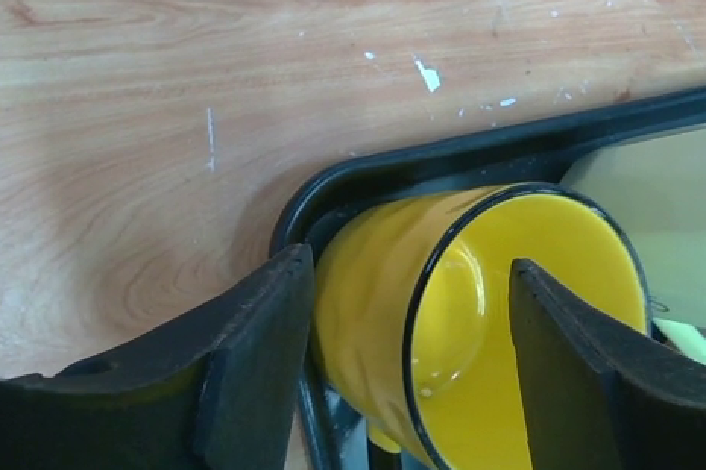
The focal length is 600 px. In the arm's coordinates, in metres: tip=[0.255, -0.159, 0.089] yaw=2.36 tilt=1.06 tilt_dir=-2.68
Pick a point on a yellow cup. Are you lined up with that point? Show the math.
Yellow cup: pixel (380, 296)
Going straight down, the gripper lands at: (393, 264)
Error right in the image ≈ -0.001 m
Error up in the image ≈ -0.009 m
Image right, in the arm's axes = (cos(yaw), sin(yaw)) = (cos(2.36), sin(2.36)) = (-0.710, 0.704)
Image up, in the arm's axes = (-sin(yaw), cos(yaw)) = (-0.704, -0.710)
Move = error right * image right + error up * image up = -0.001 * (-0.710, 0.704) + (-0.009) * (-0.704, -0.710) = (0.007, 0.006) m
Target = tip + move = (0.255, -0.159) + (0.007, 0.006) = (0.262, -0.153) m
Distance to move = sqrt(0.007^2 + 0.006^2) = 0.009 m
Lined up (within 0.02 m)? 0.009 < 0.02, so yes
